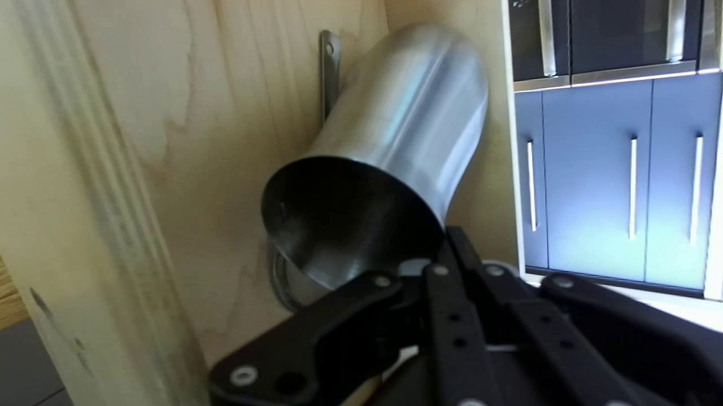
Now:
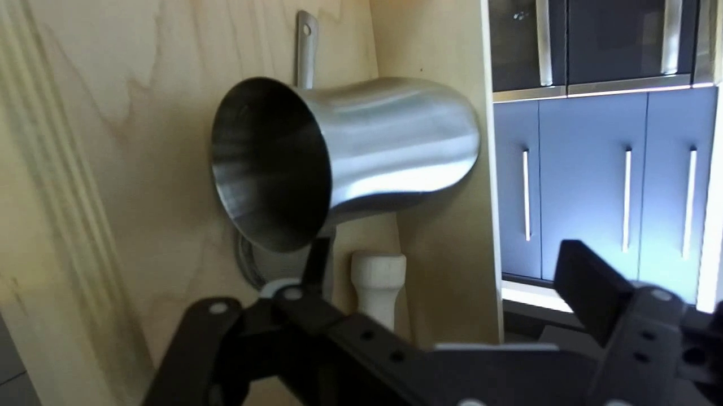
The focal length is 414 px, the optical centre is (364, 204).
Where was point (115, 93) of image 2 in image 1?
[153, 134]
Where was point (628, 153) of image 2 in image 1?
[633, 141]
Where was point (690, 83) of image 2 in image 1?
[696, 69]
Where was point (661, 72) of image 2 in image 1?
[665, 59]
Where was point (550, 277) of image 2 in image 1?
[557, 267]
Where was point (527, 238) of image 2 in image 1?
[533, 228]
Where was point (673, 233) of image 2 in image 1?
[679, 219]
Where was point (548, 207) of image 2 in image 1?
[553, 197]
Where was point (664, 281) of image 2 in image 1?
[670, 266]
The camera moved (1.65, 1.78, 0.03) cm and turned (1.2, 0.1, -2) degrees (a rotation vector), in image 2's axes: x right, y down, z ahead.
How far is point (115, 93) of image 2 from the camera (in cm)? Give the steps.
Match in image 1: (153, 134)
Lens distortion: small
With the camera's turn undone = (153, 134) rotated by (-1.2, -0.1, 2) degrees = (155, 136)
Shift in y = 136 - 93 = 43 px
Pixels from centre = 136 - 204 = -68 px
Depth = (focal length × move down - pixels from centre × move ahead) / shift = (414 × 1.78 - (-68) × 0.03) / 43 = (736.92 - (-2.04)) / 43 = 738.96 / 43 = 17.2 cm
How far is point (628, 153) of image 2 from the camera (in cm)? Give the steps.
Match in image 1: (633, 141)
Lens distortion: small
With the camera's turn undone = (633, 141) rotated by (-1.2, -0.1, 2) degrees = (633, 159)
Shift in y = 159 - 153 = 6 px, too small to triangulate
Depth by eye ≈ 122.1 cm
